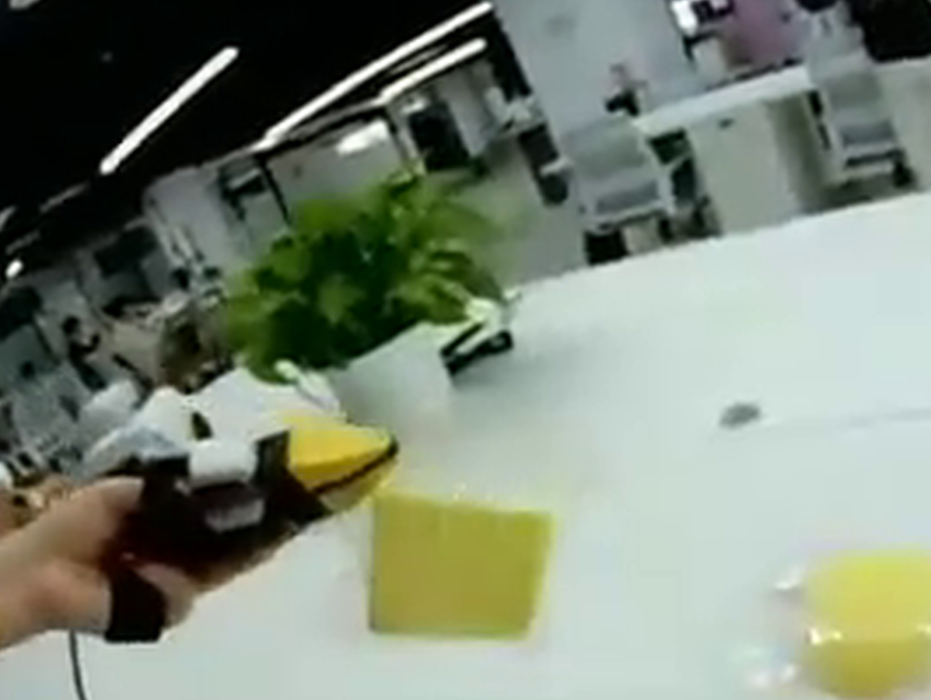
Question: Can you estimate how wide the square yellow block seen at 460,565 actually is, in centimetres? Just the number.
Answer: 8.1

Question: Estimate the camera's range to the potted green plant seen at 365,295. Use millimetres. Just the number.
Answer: 834

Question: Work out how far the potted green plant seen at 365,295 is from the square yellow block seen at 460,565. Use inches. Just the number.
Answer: 21.4

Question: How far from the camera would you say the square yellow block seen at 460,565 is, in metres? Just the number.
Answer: 0.341

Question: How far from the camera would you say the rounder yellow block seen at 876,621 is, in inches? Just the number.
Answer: 12.2

